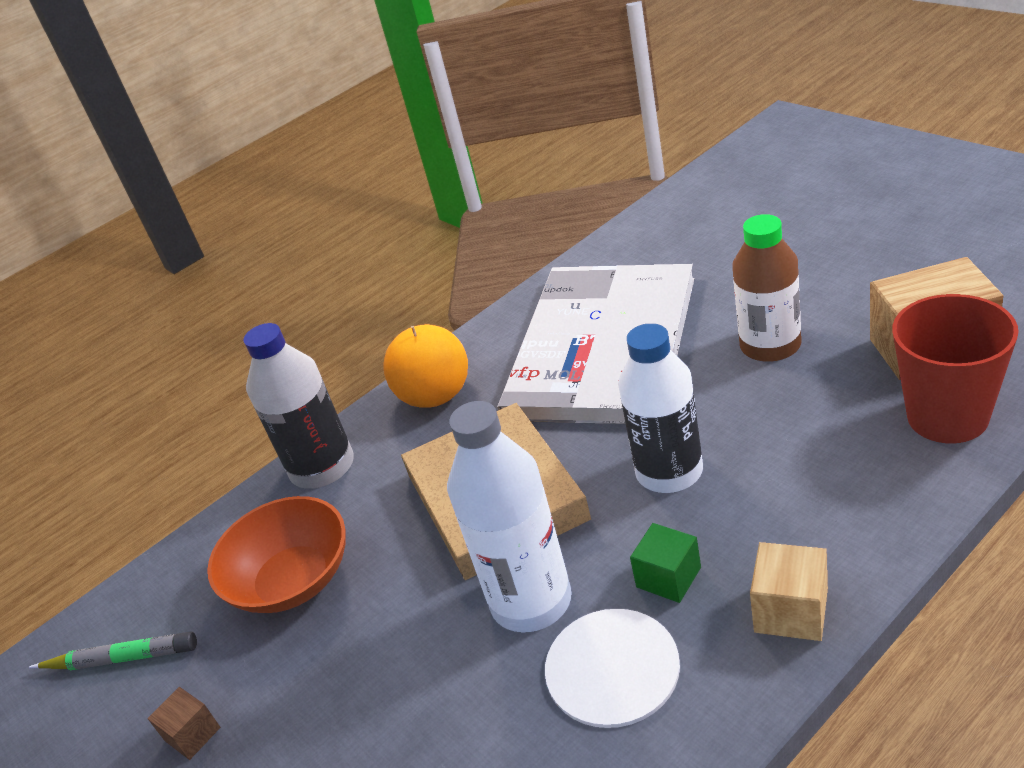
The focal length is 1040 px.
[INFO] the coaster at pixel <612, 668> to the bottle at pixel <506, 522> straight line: 12.6 cm.
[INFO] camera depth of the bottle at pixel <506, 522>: 66.2 cm.
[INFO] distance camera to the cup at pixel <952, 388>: 73.8 cm.
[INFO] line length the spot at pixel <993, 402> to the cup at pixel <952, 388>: 4.8 cm.
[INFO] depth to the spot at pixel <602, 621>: 72.2 cm.
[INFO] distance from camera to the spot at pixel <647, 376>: 74.4 cm.
